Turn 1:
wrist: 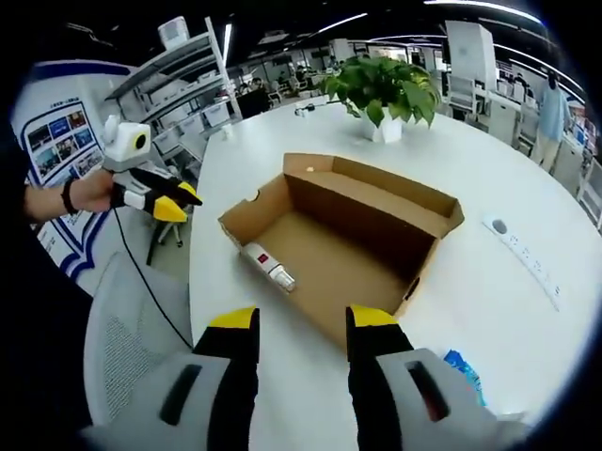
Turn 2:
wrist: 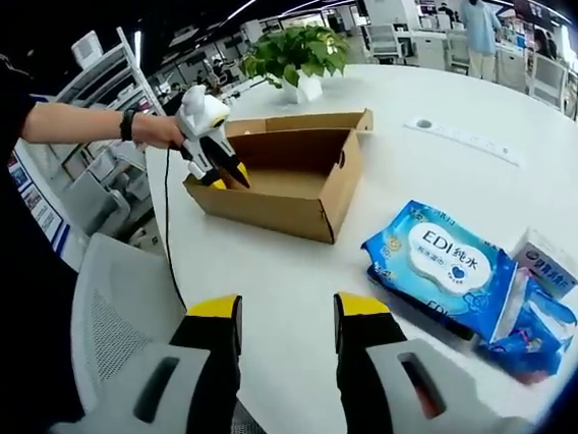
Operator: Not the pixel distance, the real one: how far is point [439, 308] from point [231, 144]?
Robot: 485mm.
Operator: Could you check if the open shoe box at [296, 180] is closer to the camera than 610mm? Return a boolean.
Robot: True
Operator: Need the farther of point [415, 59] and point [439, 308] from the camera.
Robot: Point [415, 59].
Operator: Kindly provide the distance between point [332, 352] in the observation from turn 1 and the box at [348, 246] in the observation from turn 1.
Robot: 169mm.
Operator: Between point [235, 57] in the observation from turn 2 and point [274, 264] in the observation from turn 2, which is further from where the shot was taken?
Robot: Point [235, 57] in the observation from turn 2.
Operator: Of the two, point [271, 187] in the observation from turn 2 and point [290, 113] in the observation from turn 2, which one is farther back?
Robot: Point [290, 113] in the observation from turn 2.
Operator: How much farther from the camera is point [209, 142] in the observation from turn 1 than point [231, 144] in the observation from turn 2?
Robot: 744mm.
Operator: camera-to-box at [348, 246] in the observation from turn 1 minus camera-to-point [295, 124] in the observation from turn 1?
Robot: -603mm.
